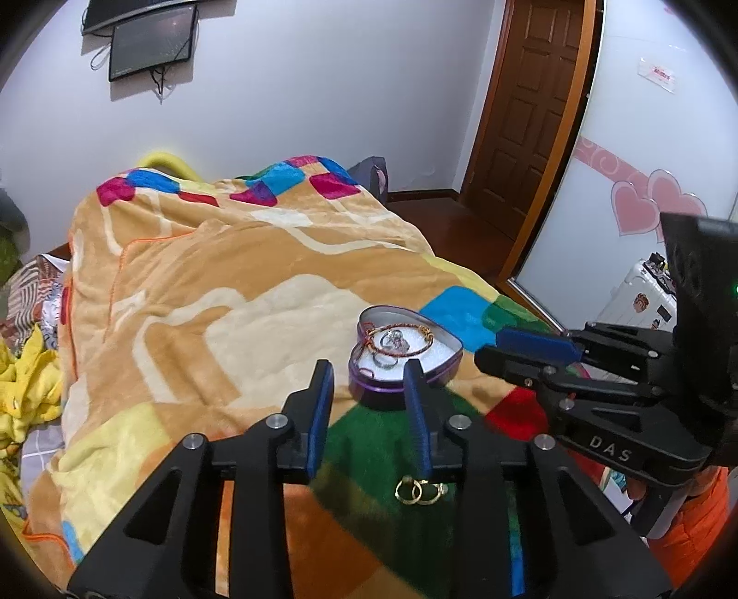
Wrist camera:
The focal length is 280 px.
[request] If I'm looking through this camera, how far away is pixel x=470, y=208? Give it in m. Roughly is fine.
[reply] 2.1m.
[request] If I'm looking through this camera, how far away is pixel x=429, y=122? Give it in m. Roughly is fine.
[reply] 1.6m.
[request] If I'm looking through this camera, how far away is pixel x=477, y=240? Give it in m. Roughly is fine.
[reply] 1.8m.
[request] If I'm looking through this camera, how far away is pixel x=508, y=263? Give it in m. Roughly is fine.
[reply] 1.2m.
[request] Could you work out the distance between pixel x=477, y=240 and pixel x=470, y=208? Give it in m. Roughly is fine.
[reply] 0.5m.
